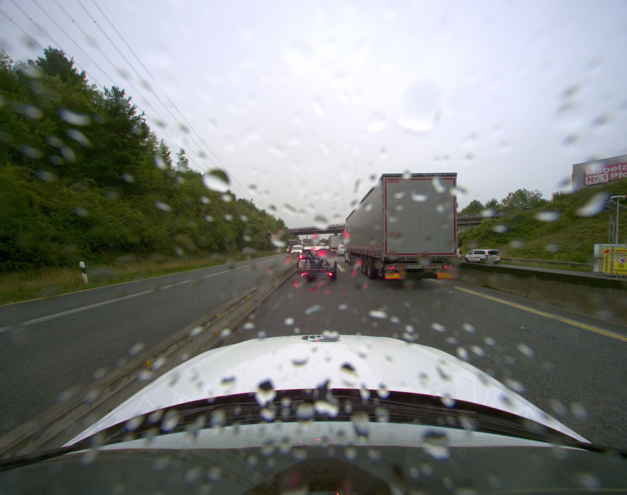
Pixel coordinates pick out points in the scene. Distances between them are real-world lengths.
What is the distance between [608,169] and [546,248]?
5690cm

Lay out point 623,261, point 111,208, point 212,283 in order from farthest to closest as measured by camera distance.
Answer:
point 623,261 → point 111,208 → point 212,283

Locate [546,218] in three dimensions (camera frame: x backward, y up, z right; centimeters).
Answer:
(-3867, 452, 3761)

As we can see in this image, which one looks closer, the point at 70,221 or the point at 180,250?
the point at 70,221

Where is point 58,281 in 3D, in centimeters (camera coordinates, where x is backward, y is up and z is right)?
(-938, -141, -1038)

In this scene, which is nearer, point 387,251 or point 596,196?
point 387,251

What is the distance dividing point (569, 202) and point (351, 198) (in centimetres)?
4898

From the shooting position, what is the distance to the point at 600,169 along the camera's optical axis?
202ft

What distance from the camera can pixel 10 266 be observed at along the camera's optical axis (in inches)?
368

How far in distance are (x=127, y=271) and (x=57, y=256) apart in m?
2.77

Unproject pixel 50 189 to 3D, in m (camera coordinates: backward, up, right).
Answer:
(-12.96, 3.10, -14.77)

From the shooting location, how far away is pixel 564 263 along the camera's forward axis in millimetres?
23268

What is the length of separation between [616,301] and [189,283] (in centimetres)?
1284

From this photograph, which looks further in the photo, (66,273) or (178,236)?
(178,236)

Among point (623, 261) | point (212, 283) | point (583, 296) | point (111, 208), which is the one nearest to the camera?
point (583, 296)

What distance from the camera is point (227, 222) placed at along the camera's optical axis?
114 ft

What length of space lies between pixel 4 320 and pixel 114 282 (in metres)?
5.87

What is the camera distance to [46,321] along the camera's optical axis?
507cm

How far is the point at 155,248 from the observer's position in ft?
60.2

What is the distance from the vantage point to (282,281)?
957 cm

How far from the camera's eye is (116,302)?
680 cm

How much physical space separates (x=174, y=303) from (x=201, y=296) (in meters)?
0.87

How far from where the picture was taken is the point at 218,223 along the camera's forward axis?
28216 mm
